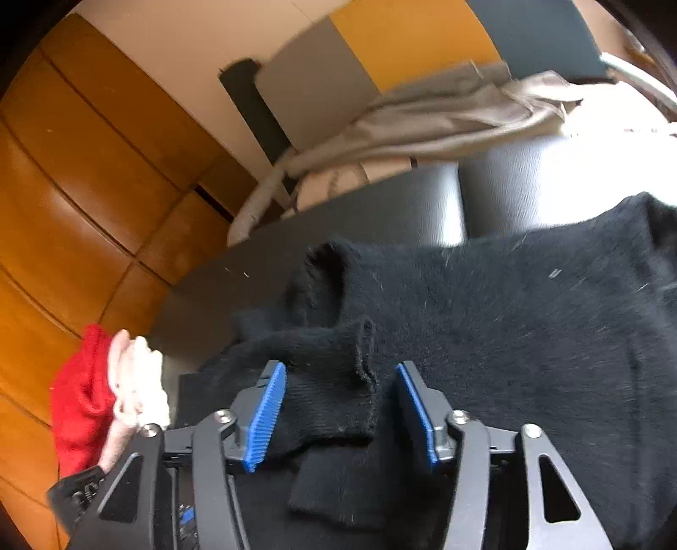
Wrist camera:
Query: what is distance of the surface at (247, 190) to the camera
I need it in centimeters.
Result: 124.4 cm
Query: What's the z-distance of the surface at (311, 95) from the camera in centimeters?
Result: 62.8 cm
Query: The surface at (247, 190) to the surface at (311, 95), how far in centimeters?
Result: 73.5 cm
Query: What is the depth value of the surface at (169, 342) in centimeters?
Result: 45.3 cm
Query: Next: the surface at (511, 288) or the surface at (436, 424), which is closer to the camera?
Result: The surface at (436, 424)
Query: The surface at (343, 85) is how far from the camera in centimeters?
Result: 57.4 cm
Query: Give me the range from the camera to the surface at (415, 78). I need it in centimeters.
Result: 48.8 cm
